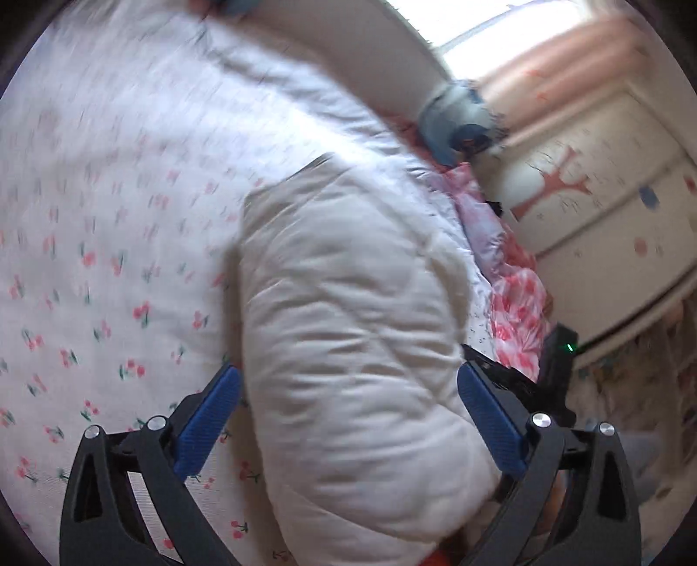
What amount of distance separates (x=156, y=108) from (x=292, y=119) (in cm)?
27.5

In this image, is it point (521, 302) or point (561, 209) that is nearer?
point (521, 302)

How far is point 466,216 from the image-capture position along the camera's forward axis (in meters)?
0.864

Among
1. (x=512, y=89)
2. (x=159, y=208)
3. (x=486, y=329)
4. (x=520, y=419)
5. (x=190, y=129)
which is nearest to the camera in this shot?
(x=520, y=419)

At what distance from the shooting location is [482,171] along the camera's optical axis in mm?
1333

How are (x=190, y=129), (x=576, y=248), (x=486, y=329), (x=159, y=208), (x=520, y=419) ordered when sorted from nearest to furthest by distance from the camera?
(x=520, y=419), (x=159, y=208), (x=190, y=129), (x=486, y=329), (x=576, y=248)

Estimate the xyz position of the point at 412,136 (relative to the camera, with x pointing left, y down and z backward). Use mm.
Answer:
(-282, -682, -1033)

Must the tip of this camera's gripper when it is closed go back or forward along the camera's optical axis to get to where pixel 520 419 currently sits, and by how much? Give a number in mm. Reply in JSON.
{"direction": "back", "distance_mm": 67}

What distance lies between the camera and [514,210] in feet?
4.216

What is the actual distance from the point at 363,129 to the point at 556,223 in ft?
3.838

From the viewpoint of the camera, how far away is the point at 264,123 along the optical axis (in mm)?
349

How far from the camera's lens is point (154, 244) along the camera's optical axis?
6.35 inches

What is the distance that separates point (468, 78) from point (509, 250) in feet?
2.544

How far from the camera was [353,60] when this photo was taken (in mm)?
717

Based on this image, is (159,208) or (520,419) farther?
(159,208)

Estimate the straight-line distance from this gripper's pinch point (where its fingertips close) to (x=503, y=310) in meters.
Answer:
0.826

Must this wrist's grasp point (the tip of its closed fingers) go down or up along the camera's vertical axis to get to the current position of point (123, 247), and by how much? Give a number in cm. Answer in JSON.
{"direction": "up", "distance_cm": 6.5}

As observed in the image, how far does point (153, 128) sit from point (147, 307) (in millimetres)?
208

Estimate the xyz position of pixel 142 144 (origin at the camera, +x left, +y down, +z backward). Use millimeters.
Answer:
(206, -144, -175)

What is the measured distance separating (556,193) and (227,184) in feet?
5.259

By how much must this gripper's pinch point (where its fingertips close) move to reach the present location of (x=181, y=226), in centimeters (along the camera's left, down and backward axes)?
(13.9, -8.7, -5.5)

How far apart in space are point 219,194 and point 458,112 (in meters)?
1.141

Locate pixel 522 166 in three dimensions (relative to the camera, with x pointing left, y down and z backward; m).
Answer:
(-1.049, -0.745, -1.245)

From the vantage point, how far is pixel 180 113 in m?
0.227

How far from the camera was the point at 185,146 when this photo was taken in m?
0.218

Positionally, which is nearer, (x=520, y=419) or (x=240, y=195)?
(x=520, y=419)

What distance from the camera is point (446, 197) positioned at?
870 mm
